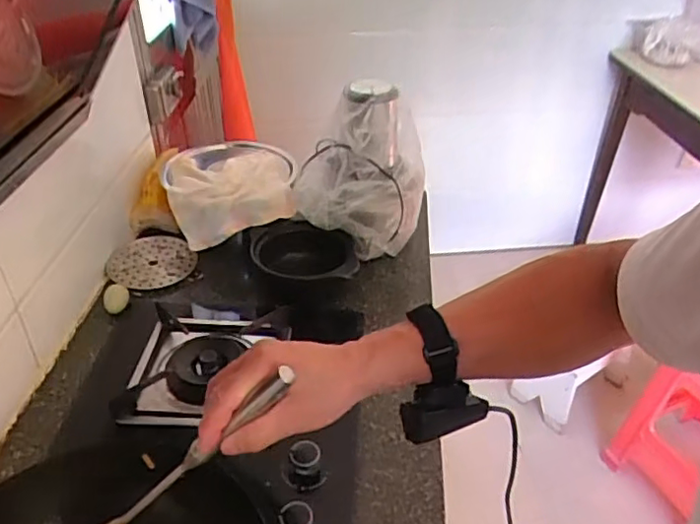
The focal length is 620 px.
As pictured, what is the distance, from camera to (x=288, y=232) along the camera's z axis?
3.781 feet

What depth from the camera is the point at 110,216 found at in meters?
1.446

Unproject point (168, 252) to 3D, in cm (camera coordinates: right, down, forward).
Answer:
(-37.2, -1.9, 126.0)

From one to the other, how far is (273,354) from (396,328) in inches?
4.06

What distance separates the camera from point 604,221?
276.1cm

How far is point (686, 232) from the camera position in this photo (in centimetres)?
37.9

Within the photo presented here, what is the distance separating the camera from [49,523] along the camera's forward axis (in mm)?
631

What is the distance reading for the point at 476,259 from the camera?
271.6 cm

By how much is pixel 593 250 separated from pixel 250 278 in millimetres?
919

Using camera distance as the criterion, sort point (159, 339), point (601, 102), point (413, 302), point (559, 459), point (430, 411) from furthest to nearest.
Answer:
point (601, 102), point (559, 459), point (413, 302), point (159, 339), point (430, 411)

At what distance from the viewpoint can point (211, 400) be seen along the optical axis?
46.4 centimetres

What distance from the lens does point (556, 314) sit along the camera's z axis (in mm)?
499

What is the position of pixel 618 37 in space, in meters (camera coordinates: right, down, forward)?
(1.076, -0.898, 2.469)

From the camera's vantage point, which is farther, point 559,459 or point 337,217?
point 559,459

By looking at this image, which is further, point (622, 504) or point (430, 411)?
point (622, 504)

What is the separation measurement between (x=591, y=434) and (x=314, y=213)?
1297 millimetres

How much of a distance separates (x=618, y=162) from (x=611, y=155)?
43 millimetres

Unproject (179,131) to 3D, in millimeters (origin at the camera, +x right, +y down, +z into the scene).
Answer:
(-455, -350, 1652)

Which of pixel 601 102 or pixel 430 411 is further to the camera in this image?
pixel 601 102

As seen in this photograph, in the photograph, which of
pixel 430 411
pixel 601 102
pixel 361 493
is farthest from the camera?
pixel 601 102

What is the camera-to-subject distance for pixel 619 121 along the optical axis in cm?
256.8

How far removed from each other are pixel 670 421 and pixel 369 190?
1.482 m

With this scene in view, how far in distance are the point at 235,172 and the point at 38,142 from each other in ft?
1.252
